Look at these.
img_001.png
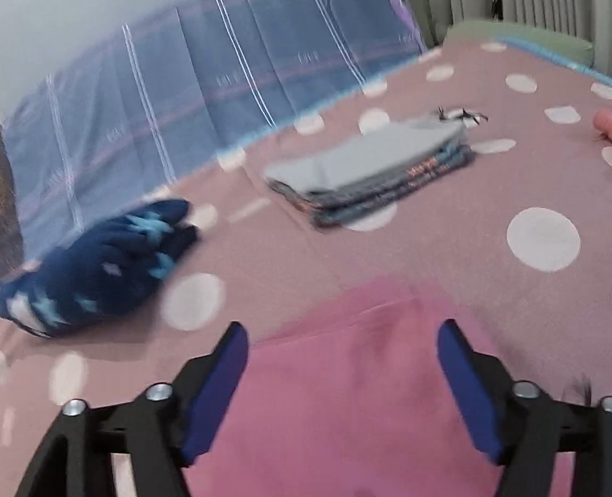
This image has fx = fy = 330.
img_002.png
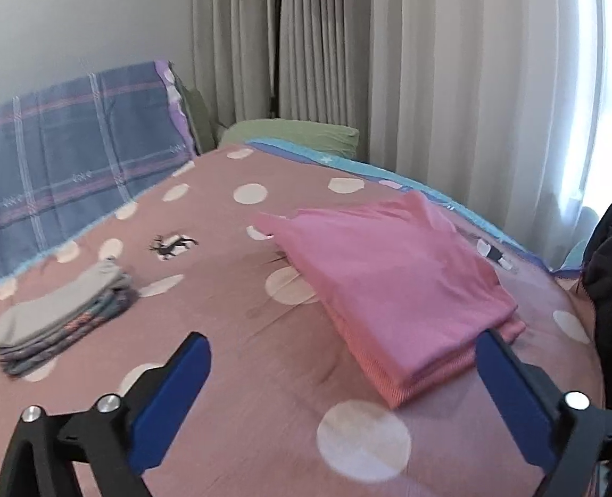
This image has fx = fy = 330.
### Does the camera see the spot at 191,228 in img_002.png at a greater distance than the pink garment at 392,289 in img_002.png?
yes

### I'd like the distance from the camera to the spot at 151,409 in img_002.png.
2.7 inches

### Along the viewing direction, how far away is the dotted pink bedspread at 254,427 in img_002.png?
8.7 inches

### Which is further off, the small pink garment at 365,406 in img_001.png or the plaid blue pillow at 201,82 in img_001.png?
the plaid blue pillow

